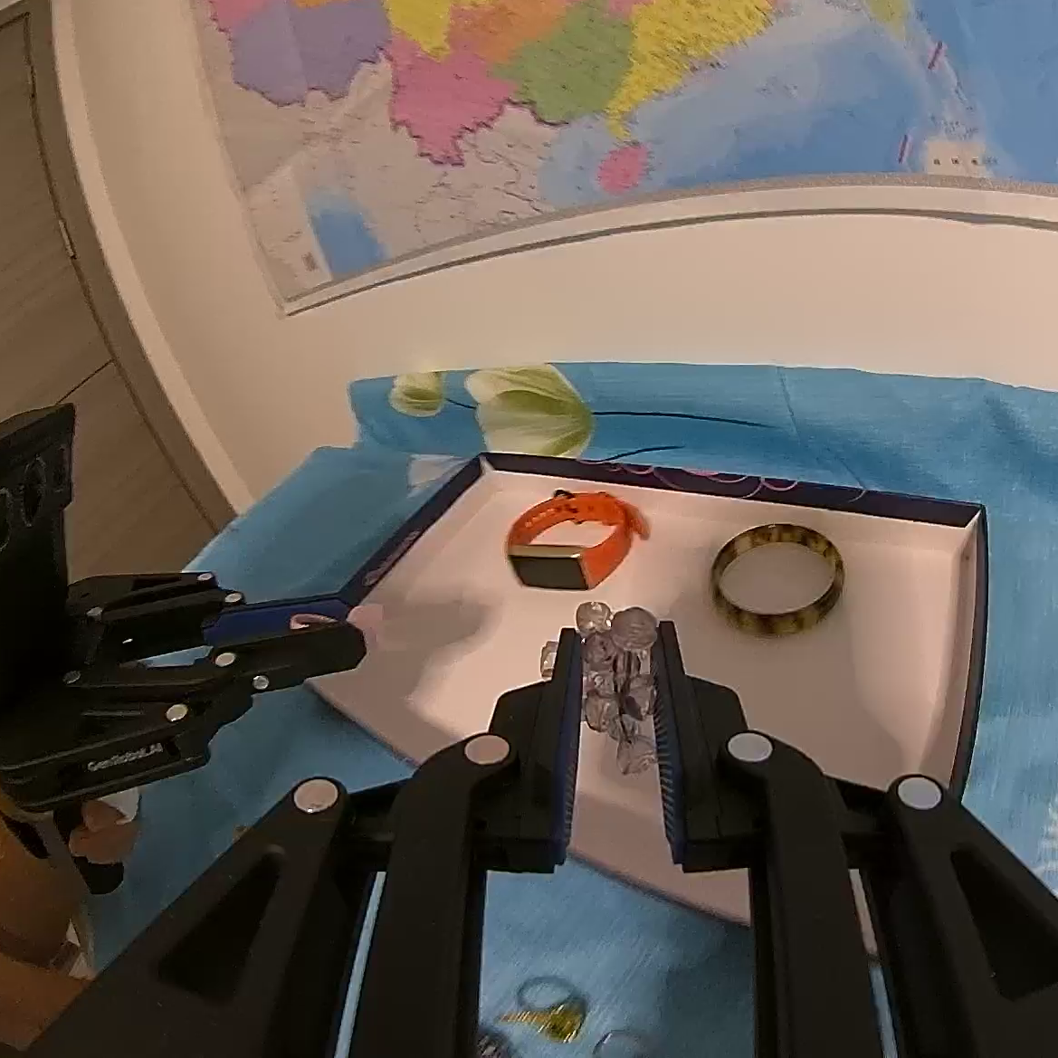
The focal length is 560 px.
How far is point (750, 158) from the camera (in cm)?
24.5
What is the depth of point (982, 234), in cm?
20.5
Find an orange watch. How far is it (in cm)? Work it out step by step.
Pixel: (541, 566)
Edges: (522, 582), (618, 498)
Span in pixels = sqrt((618 - 522)^2 + (582 - 498)^2) = 128 px
Real span: about 6.7 cm
Distance = focal length * real span / span in pixels = 560 * 6.7 / 128 = 29.3 cm
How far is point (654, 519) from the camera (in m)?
0.296
